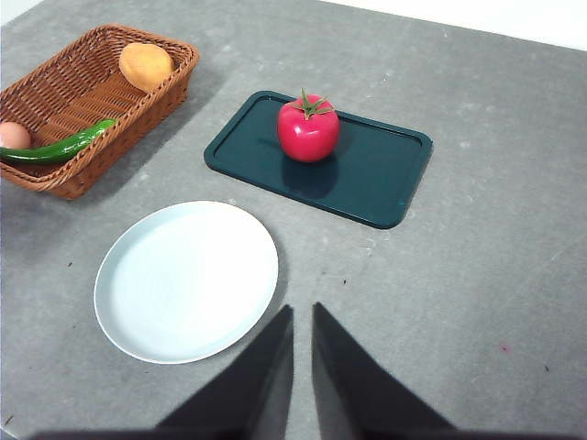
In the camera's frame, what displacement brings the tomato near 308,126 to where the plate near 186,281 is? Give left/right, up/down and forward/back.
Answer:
0.128 m to the left, 0.172 m down, 0.040 m back.
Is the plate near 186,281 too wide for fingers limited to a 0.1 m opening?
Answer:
Yes.
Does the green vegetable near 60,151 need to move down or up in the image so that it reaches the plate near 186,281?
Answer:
Down.
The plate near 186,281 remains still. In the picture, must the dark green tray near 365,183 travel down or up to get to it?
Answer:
Down.
